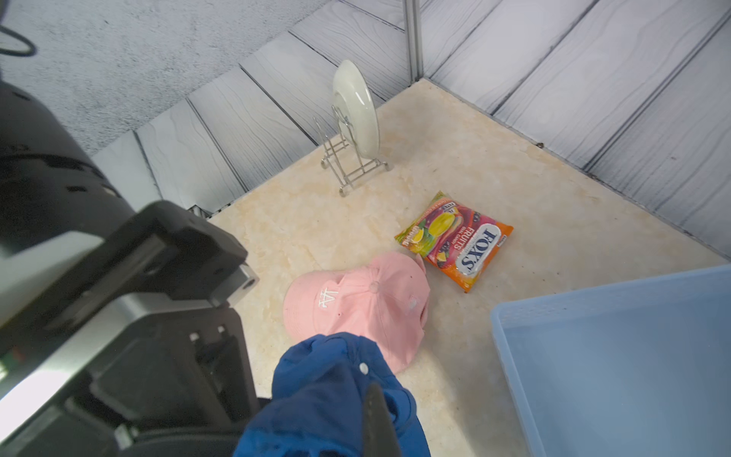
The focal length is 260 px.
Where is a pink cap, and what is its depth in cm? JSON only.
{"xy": [356, 301], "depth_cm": 36.8}
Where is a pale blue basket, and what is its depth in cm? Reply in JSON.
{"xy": [613, 356], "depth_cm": 32.2}
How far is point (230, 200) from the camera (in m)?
0.720
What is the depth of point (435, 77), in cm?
66.1
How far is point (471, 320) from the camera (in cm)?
39.0
